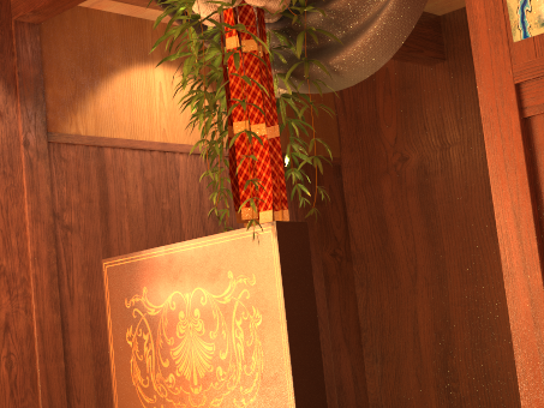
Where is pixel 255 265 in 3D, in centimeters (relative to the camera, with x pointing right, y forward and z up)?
(-5, 329, -19)

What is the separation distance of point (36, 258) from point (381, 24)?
2.00m

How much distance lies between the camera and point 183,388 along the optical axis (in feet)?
11.4

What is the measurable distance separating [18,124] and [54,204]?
371mm

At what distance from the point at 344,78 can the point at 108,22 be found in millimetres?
1936

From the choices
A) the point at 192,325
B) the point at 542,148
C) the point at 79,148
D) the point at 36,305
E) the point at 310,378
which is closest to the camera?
the point at 542,148

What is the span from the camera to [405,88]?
5732 mm

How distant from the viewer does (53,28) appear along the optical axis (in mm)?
4853

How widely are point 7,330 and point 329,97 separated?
7.92ft

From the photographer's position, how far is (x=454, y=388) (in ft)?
17.9

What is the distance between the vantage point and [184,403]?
11.4ft

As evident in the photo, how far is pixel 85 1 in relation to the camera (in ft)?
16.2

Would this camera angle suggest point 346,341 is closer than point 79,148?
No

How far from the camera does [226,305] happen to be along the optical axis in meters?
3.37

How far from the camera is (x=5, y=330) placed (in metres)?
4.44

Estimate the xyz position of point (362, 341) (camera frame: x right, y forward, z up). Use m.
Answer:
(0.50, 5.91, -0.76)

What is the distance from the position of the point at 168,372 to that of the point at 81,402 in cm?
122

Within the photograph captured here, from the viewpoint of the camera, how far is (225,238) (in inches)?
133

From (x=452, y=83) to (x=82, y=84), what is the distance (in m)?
1.89

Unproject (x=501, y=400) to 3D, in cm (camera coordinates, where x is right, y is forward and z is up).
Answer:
(115, 524, -98)

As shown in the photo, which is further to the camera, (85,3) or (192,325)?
(85,3)

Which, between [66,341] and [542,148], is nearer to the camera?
[542,148]

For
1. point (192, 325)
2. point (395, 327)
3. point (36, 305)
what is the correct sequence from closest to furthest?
point (192, 325) < point (36, 305) < point (395, 327)
